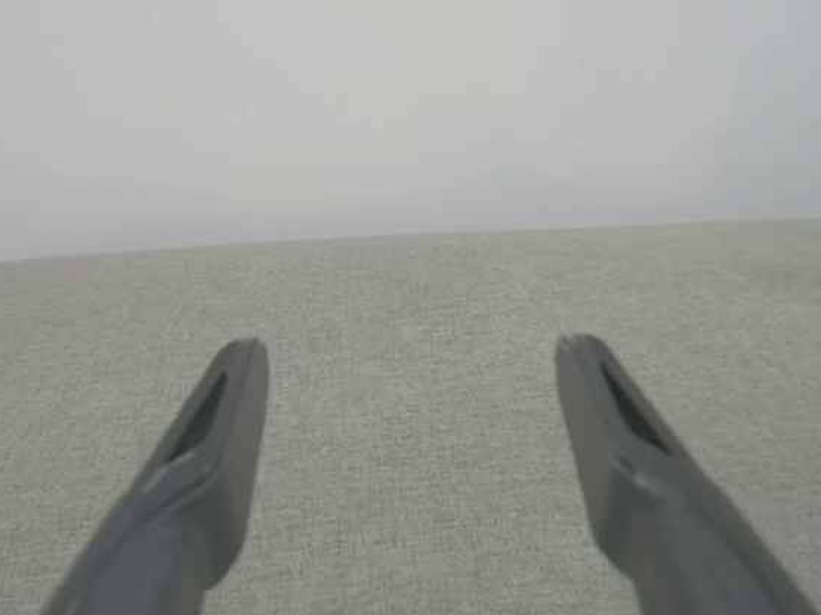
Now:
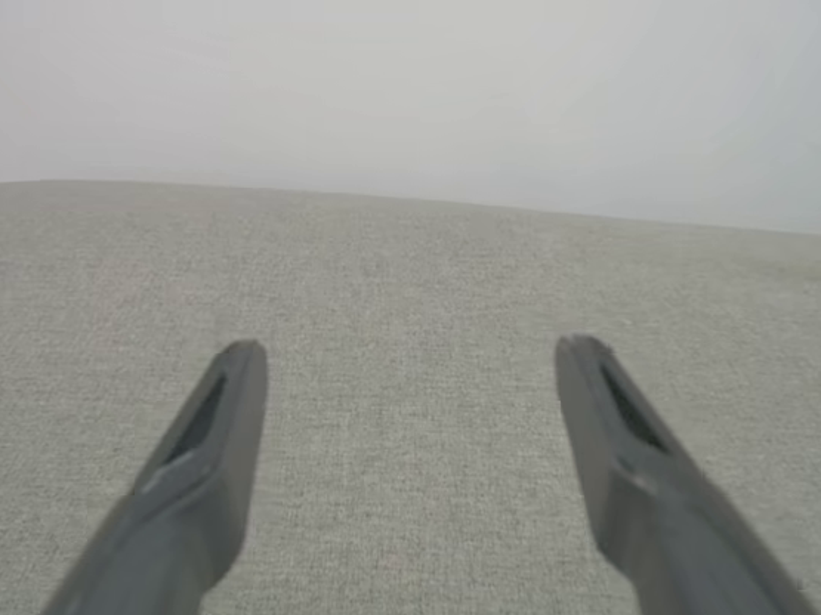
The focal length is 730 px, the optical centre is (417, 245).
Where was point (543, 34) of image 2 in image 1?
[490, 36]
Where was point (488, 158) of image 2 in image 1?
[449, 176]
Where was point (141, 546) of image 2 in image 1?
on the gripper
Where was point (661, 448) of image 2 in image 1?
on the gripper
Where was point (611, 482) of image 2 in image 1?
on the gripper
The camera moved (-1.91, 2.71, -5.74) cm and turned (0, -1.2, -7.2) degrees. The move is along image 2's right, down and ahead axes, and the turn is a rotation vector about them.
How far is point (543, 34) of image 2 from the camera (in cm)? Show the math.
Match in image 1: (490, 36)
Lens distortion: small
With the camera's turn undone = (490, 36) rotated by (0, 1.2, 7.2) degrees = (531, 47)
Parallax in y = 47 - 34 = 13 px
Pixels from centre = 47 - 245 = -198 px
Depth = (focal length * move down - pixels from centre * move ahead) / parallax = (730 * 2.71 - (-198) * (-5.74)) / 13 = (1978.3 - 1136.52) / 13 = 841.78 / 13 = 64.8 cm
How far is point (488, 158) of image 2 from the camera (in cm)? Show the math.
Match in image 1: (449, 176)
Lens distortion: small
With the camera's turn undone = (449, 176) rotated by (0, 1.2, 7.2) degrees = (473, 181)
Parallax in y = 181 - 158 = 23 px
Pixels from centre = 181 - 245 = -64 px
Depth = (focal length * move down - pixels from centre * move ahead) / parallax = (730 * 2.71 - (-64) * (-5.74)) / 23 = (1978.3 - 367.36) / 23 = 1610.94 / 23 = 70.0 cm
